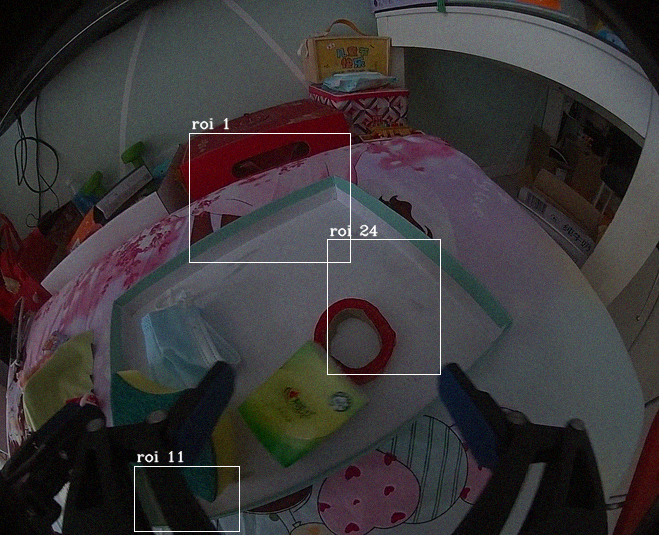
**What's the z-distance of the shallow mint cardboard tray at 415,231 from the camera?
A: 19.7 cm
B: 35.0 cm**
A

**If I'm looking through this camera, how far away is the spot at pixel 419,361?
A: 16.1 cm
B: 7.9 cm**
A

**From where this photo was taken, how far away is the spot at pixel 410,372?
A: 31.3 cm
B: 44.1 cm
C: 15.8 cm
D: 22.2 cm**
C

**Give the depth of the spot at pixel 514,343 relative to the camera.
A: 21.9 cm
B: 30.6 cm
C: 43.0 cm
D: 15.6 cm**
D

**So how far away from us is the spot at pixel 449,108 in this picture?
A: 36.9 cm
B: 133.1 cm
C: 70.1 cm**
C

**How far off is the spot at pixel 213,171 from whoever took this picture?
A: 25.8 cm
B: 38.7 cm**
B

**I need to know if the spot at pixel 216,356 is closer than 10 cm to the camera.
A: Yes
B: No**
B

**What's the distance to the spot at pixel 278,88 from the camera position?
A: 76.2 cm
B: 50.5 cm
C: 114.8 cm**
B

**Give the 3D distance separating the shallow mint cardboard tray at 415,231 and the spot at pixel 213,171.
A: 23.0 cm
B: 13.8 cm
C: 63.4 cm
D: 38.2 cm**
D

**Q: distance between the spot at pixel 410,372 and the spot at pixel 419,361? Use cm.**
1.0 cm

